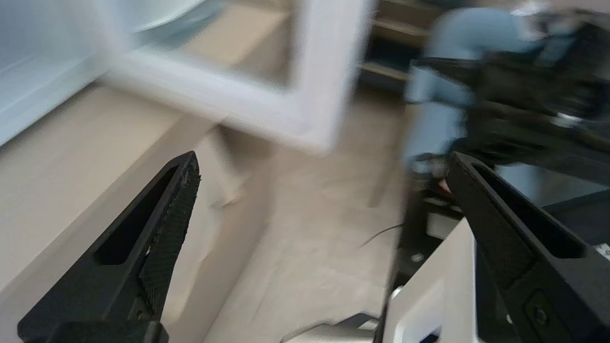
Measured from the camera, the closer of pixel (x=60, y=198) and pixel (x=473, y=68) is pixel (x=60, y=198).
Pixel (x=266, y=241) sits 142.6cm from the camera.
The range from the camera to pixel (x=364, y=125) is 198.1cm.
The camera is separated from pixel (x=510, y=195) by 10.4cm.
